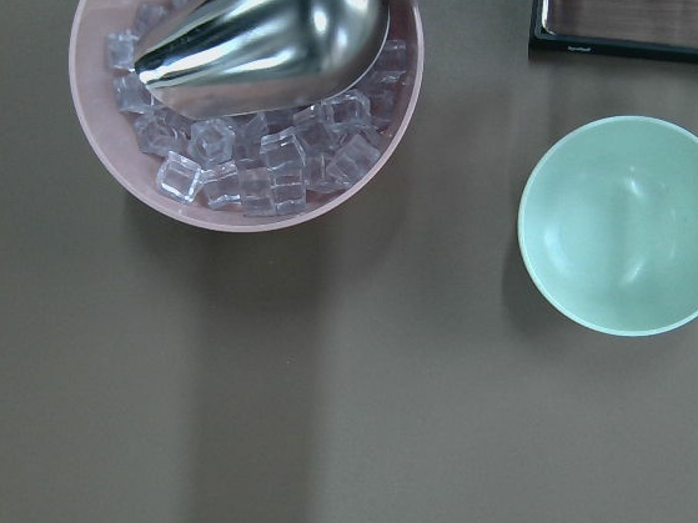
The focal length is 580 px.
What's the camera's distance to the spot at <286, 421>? 41.3 cm
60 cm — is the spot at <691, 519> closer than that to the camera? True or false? true
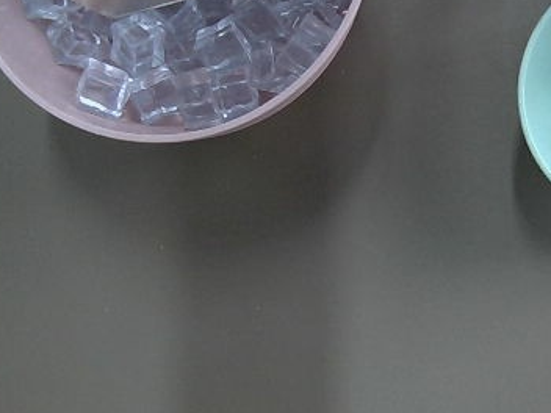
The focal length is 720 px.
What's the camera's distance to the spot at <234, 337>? 42.7 cm
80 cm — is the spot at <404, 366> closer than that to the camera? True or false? true
